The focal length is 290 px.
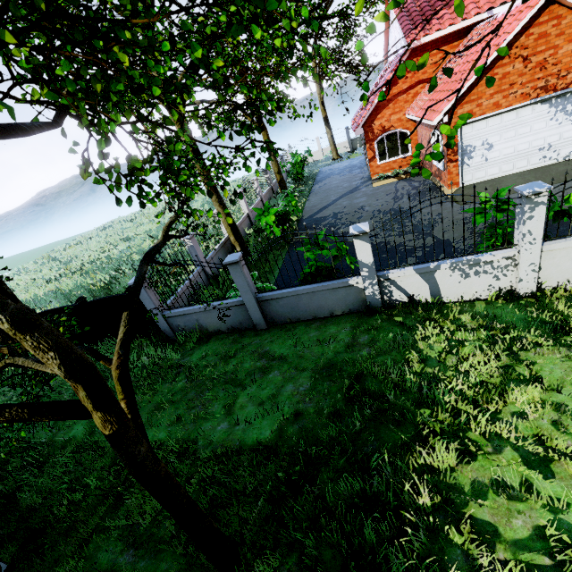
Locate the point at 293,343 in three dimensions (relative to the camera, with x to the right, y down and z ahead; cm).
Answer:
(20, 149, 738)

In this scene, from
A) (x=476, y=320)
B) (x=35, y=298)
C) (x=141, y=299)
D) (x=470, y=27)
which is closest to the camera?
(x=476, y=320)

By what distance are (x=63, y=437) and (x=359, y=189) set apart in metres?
18.3

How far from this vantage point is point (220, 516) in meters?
4.48

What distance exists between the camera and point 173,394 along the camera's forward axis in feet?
23.6

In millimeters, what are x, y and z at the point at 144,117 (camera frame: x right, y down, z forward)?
(-963, -1145, 1944)

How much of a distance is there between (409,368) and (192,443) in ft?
14.9

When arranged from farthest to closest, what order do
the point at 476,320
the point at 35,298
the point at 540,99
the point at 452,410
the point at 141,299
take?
the point at 35,298 → the point at 540,99 → the point at 141,299 → the point at 476,320 → the point at 452,410

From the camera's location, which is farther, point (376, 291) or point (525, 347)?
point (376, 291)

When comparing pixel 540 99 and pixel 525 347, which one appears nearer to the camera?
pixel 525 347

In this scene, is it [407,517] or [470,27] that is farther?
[470,27]

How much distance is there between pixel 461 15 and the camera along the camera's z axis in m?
2.20

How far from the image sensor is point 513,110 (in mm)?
10867

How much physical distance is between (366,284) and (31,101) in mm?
6556

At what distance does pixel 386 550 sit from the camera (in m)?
3.32

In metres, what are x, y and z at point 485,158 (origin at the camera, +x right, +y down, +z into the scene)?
(8.28, -5.28, 11.86)

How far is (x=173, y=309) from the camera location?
9.86 metres

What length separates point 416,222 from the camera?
38.2ft

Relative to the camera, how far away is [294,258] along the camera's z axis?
12516mm

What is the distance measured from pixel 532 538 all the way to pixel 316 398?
11.1 ft

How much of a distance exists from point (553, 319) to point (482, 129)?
932 cm

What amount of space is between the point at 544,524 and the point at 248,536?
371 cm

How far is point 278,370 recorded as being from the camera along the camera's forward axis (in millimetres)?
6730
